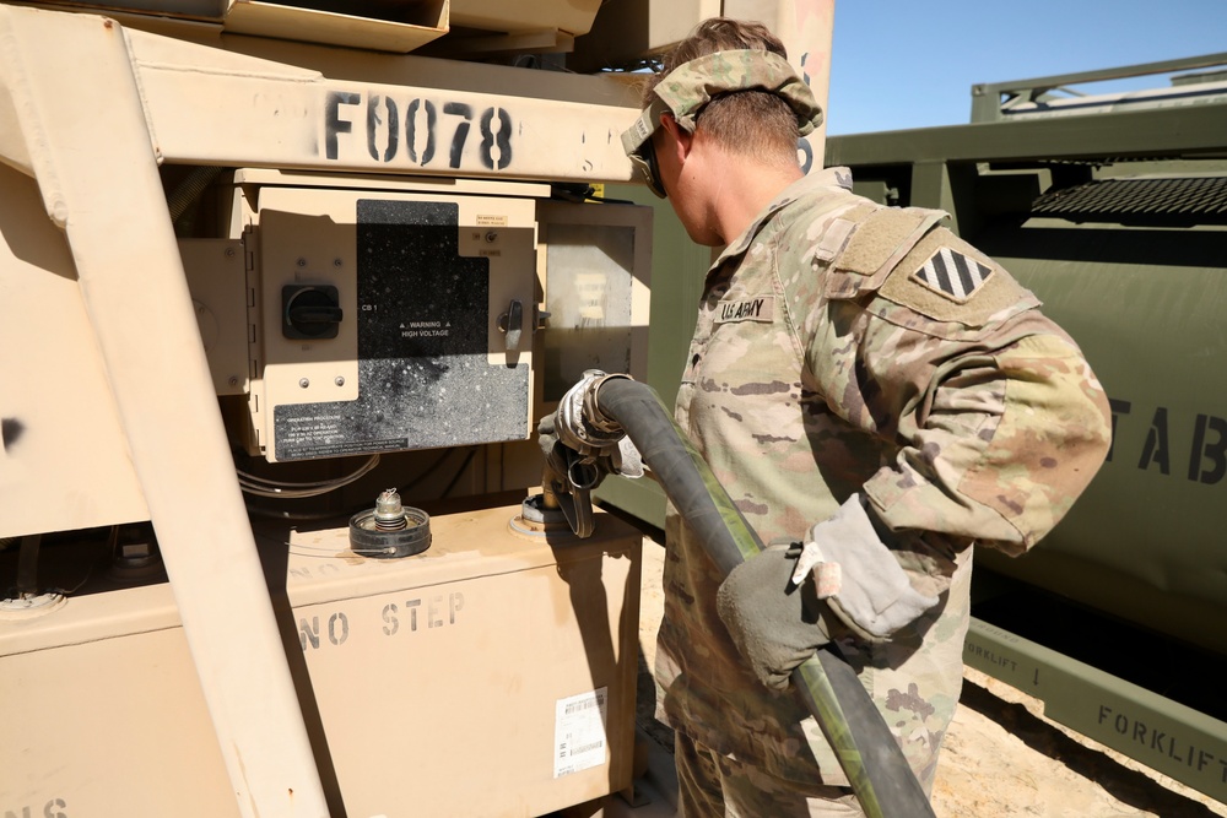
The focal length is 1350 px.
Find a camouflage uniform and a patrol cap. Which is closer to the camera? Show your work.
Camouflage uniform: pixel (877, 423), depth ≈ 139.4 cm
Patrol cap: pixel (711, 86), depth ≈ 157.5 cm
Depths: 139.4 < 157.5
Answer: camouflage uniform
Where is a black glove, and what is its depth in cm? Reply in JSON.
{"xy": [772, 615], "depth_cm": 133.0}
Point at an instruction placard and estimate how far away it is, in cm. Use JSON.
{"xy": [579, 732], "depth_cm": 197.7}
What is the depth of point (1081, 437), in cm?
127.2
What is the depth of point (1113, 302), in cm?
257.0
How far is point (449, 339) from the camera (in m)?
1.859
